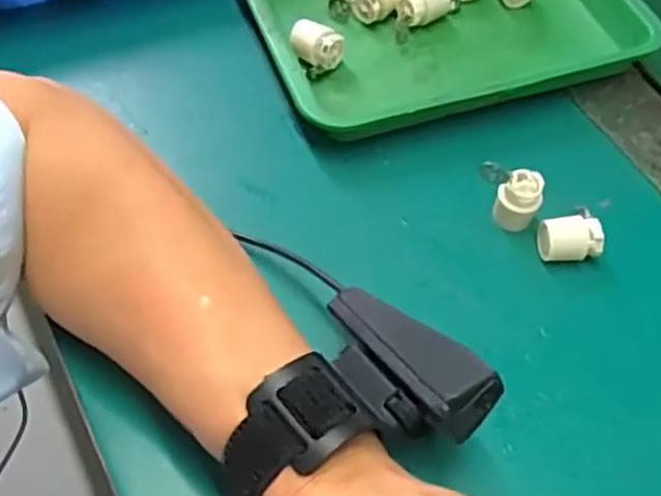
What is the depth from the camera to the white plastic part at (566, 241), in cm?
35.7
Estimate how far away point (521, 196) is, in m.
0.35
